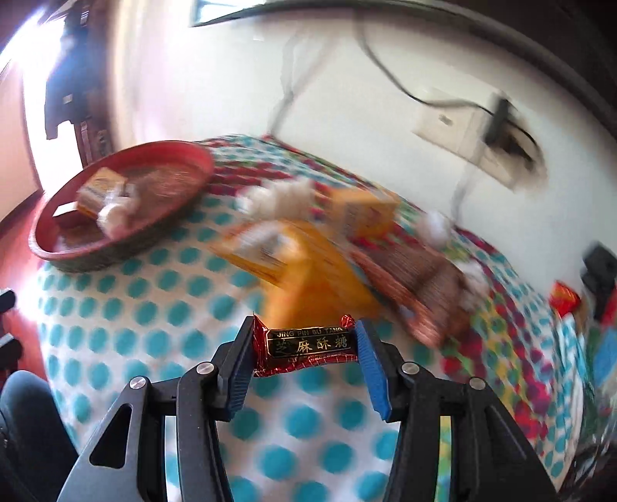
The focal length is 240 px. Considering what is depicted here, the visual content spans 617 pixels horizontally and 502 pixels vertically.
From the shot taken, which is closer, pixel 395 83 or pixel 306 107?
pixel 395 83

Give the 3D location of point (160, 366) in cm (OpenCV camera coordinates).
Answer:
(-11.0, 7.8, 14.1)

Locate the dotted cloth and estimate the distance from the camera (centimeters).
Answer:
(154, 309), 17.3 centimeters

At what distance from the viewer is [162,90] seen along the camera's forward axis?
2.017ft

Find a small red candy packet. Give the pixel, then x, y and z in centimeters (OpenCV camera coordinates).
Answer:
(310, 345), at (0.2, 4.1, 11.2)

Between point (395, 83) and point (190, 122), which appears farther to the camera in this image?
point (190, 122)

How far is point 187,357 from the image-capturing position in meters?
0.151

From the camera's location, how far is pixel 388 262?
0.602ft

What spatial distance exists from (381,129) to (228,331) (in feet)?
1.183

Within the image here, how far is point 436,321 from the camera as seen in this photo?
0.484 ft

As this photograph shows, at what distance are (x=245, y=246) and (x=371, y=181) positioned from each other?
1.014 feet

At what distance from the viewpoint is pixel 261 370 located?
0.105 metres

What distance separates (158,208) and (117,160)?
0.752ft

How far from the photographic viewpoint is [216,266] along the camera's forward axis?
0.218 meters

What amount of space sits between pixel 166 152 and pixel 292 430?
474 millimetres

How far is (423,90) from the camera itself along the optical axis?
24.9 cm

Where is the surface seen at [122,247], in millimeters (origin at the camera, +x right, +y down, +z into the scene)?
(-185, -14, 184)

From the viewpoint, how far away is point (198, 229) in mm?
251

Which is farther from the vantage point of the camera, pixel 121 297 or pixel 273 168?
pixel 273 168
